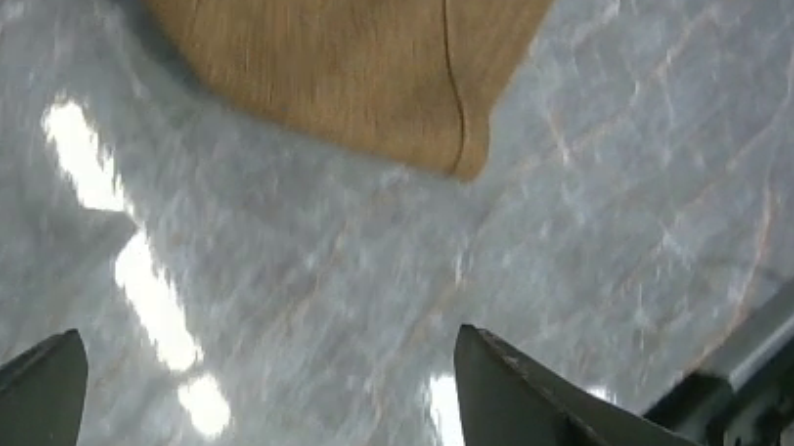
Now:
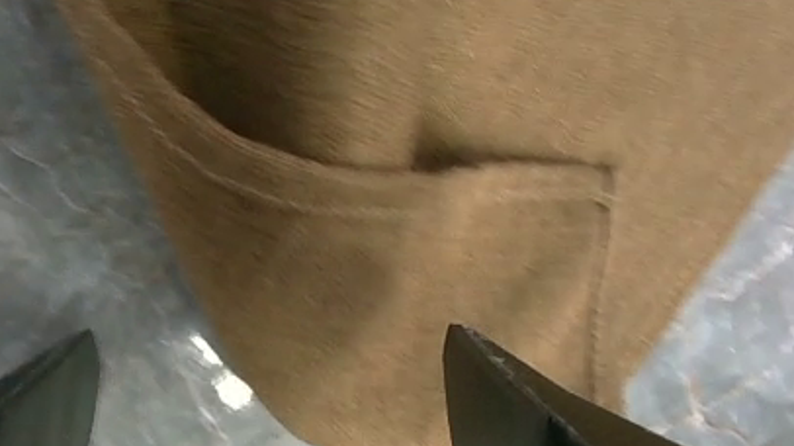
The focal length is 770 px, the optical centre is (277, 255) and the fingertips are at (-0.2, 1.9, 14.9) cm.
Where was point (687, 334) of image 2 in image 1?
[540, 72]
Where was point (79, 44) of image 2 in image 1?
out of view
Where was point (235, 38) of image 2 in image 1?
out of view
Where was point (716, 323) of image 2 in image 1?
[564, 66]
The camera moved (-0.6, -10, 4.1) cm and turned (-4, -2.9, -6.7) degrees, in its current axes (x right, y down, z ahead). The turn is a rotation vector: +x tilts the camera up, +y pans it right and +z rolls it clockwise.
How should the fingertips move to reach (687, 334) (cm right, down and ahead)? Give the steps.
Match in image 1: (540, 72)
Lens distortion: small
Without the rotation = (540, 72) rotated by (4, 2.9, 6.7) degrees = (613, 46)
Parallax in y = 46 - 334 = -288 px
Pixels from centre = 46 - 255 = -209 px
Depth = (focal length × move down - pixels from centre × move ahead) / parallax = (770 × (-10) - (-209) × 4.1) / (-288) = (-7700 - (-856.9)) / (-288) = -6843.1 / (-288) = 23.8 cm
Right of the camera = (x - centre x) × depth / focal length = (687 - 277) × 23.8 / 770 = 12.7 cm
Down from the camera = (y - centre y) × depth / focal length = (334 - 255) × 23.8 / 770 = 2.4 cm
From the fingertips = (right, down, depth) - fingertips = (12.7, 2.4, 23.8) - (-0.2, 1.9, 14.9) = (12.9, 0.5, 8.9) cm
Between the fingers? no
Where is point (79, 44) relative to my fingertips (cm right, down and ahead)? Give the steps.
Match in image 1: out of view, so can't triangulate
Estimated depth ≈ 13.4 cm
Right of the camera = (x - centre x) × depth / focal length = (79 - 277) × 13.4 / 770 = -3.4 cm
Down from the camera = (y - centre y) × depth / focal length = (44 - 255) × 13.4 / 770 = -3.7 cm
From the fingertips = (right, down, depth) - fingertips = (-3.4, -3.7, 13.4) - (-0.2, 1.9, 14.9) = (-3.2, -5.6, -1.5) cm
Between the fingers? no
